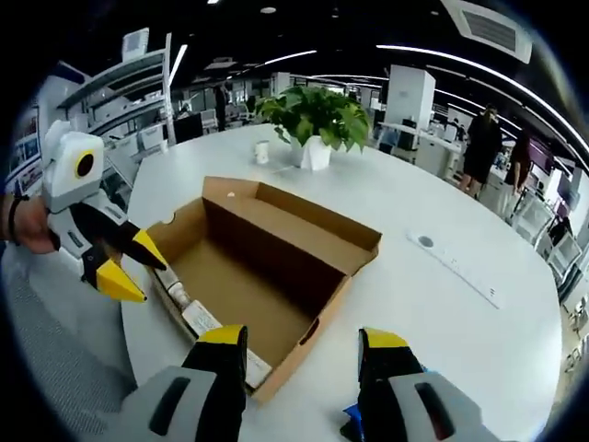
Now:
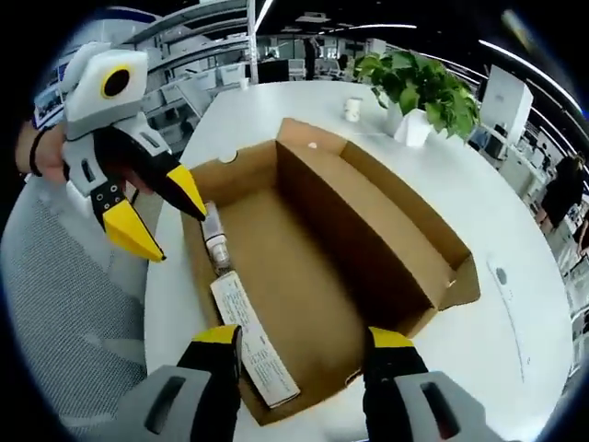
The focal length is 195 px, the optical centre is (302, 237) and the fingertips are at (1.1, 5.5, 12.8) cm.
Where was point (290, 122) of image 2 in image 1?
[210, 180]
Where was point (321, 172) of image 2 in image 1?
[243, 215]
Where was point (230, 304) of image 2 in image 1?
[200, 322]
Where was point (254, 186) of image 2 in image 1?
[193, 238]
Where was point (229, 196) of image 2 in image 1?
[176, 251]
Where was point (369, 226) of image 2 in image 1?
[292, 245]
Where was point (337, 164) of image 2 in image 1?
[255, 204]
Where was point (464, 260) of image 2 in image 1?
[377, 241]
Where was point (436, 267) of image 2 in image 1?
[354, 254]
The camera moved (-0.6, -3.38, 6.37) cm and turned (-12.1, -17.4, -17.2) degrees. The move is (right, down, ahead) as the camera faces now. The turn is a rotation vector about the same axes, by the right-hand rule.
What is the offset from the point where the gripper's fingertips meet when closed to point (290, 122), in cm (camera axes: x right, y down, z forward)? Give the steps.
Same point in image 1: (210, 180)
Lens distortion: too large to triangulate
Depth ~ 25.9 cm
Right of the camera ~ -1.9 cm
Down from the camera ~ -17.4 cm
Offset = (right, down, depth) - fingertips = (-1.9, -17.4, 25.9) - (1.1, 5.5, 12.8) = (-3.0, -22.9, 13.1) cm
Between the fingers? no
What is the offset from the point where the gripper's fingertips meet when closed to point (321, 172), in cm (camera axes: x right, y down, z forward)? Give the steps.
Same point in image 1: (243, 215)
Lens distortion: small
Corrected for the turn = (243, 215) rotated by (12.1, 17.4, 17.2) degrees = (317, 165)
Parallax in y = 165 - 172 = -7 px, too small to triangulate
Depth ~ 22.5 cm
Right of the camera ~ 2.3 cm
Down from the camera ~ -7.8 cm
Offset = (right, down, depth) - fingertips = (2.3, -7.8, 22.5) - (1.1, 5.5, 12.8) = (1.2, -13.3, 9.7) cm
Between the fingers? no
